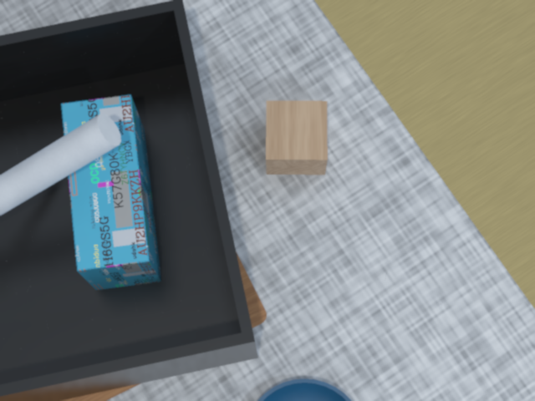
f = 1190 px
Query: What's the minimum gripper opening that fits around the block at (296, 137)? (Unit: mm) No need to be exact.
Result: 48
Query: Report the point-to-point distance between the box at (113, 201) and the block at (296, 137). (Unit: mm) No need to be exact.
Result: 157
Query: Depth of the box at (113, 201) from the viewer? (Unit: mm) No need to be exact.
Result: 873
